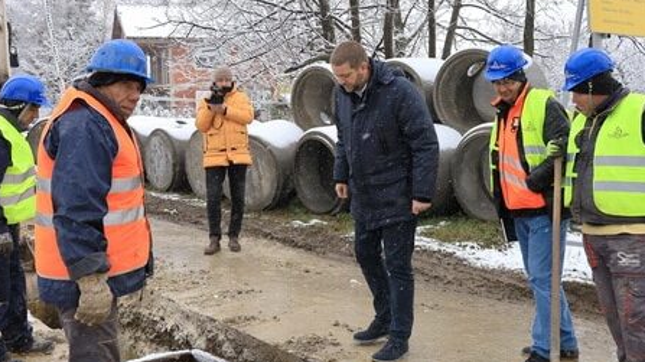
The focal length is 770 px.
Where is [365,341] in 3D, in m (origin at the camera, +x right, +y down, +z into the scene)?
(0.27, 1.02, 4.95)

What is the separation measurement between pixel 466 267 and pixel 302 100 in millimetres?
4056

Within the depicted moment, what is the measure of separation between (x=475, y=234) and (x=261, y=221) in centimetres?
275

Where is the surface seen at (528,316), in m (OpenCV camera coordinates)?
(1.50, 0.99, 5.72)

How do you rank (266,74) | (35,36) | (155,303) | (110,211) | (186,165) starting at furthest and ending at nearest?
1. (35,36)
2. (266,74)
3. (186,165)
4. (155,303)
5. (110,211)

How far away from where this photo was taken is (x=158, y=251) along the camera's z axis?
7.99 meters

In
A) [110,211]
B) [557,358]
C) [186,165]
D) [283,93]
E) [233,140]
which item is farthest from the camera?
[283,93]

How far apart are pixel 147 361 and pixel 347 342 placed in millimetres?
1307

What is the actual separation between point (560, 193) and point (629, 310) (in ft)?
2.12

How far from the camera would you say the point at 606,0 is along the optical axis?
7.21 m

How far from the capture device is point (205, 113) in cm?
731

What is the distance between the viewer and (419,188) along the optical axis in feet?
14.3

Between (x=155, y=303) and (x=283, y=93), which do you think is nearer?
(x=155, y=303)

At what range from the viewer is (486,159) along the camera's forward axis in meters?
8.28

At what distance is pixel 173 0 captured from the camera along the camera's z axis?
1229 centimetres

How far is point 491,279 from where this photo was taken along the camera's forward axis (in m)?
6.82

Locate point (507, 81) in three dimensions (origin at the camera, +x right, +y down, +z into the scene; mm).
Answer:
(1018, -551, 4284)

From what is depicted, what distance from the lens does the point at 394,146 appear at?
4488mm

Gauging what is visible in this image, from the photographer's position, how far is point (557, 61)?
61.0 feet

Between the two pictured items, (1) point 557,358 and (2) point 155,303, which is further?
(2) point 155,303

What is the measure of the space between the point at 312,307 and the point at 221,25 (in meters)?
7.90

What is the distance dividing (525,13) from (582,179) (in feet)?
28.9

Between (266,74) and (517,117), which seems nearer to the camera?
(517,117)
